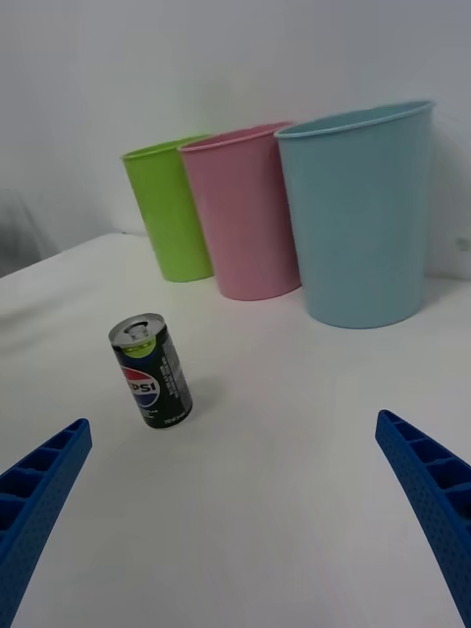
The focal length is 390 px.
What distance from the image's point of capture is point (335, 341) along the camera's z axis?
0.443 metres

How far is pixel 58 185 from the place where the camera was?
4.048 feet

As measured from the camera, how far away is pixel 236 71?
0.577m

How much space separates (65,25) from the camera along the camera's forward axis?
79.8 cm

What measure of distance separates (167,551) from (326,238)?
0.323 m

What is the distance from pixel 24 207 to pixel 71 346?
4.185 ft

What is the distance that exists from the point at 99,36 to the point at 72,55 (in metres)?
0.130

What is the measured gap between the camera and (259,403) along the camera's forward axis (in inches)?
14.99

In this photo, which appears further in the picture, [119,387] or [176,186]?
[176,186]

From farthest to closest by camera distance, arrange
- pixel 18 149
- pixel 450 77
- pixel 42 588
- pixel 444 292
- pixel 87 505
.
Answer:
pixel 18 149
pixel 444 292
pixel 450 77
pixel 87 505
pixel 42 588

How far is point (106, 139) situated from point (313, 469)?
892mm

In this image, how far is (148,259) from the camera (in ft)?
2.798

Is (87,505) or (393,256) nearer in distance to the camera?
(87,505)

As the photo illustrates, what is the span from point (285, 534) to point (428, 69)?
1.578 ft

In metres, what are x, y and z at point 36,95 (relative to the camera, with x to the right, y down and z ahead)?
(-0.531, -0.604, 1.038)

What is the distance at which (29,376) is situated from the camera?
0.519m

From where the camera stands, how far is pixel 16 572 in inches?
3.53

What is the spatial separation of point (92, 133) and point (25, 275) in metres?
0.386

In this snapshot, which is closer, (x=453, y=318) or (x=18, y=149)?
(x=453, y=318)

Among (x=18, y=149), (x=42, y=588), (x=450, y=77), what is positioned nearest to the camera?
(x=42, y=588)

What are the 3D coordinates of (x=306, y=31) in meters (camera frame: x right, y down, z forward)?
(0.095, -0.360, 0.480)

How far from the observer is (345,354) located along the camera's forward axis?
419 mm

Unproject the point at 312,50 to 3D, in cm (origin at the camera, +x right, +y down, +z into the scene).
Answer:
(10.4, -34.1, 48.7)
